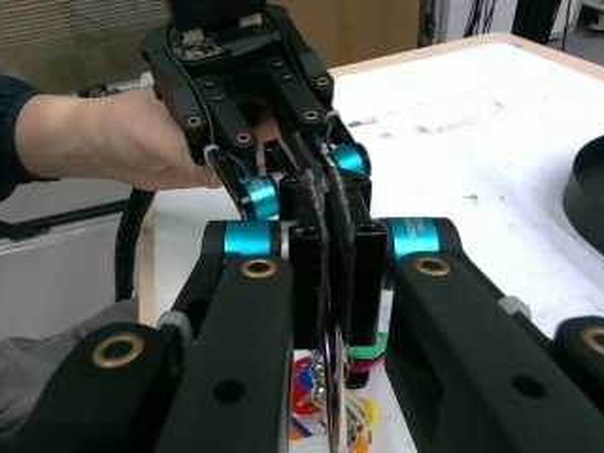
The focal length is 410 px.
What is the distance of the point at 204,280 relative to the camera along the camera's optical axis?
0.268 ft

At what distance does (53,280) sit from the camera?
4.300 feet

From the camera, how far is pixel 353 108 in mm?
481

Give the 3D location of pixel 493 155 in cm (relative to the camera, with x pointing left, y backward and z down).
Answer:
(-17.4, -37.8, -6.4)

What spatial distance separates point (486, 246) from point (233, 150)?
0.208 meters

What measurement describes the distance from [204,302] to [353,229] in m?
0.033

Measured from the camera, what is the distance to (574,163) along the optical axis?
1.004 feet

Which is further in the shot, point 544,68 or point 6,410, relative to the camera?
point 544,68

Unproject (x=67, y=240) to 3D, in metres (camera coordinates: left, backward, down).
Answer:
(0.857, -1.463, 0.052)

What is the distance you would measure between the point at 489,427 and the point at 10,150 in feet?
1.061

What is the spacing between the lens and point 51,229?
4.995 feet

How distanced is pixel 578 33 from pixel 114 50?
2.507 m

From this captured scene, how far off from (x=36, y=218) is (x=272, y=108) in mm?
1674

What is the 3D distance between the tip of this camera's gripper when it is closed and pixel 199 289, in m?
0.042

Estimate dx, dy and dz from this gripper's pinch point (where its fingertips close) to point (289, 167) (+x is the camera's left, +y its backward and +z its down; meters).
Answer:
(0.010, -0.041, -0.029)

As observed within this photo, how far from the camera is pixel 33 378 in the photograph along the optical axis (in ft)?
1.086

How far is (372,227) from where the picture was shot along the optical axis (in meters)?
0.085

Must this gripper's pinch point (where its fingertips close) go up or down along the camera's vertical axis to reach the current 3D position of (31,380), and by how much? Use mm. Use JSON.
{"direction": "down", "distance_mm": 121}

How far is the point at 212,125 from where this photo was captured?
0.167 m

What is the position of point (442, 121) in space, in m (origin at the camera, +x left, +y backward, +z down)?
(-0.147, -0.435, -0.110)

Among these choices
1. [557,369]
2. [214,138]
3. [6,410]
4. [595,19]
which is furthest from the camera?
[595,19]

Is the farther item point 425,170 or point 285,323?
point 425,170

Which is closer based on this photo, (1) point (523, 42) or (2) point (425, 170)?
(2) point (425, 170)

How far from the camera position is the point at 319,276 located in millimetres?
86

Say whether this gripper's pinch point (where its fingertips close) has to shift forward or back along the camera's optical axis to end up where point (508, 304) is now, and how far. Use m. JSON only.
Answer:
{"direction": "back", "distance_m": 0.040}

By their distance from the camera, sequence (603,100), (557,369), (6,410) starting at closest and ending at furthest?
(557,369) → (6,410) → (603,100)

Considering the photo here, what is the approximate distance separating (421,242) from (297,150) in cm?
8.6
